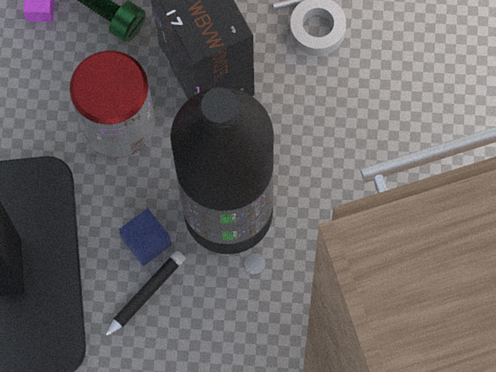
depth from camera for the cube located at (145, 237)
Use meters. Round it. Format: JSON
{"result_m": 1.6}

which is nearer, the bottle located at (225, 169) or the marker located at (146, 291)
Format: JSON
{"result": "bottle"}

The spot at (224, 193) is how far from the camera in meters? Round it. Format: JSON
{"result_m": 1.4}

Does the box located at (205, 44) sit beyond the 0.9 m mark from the camera? Format: JSON
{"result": true}

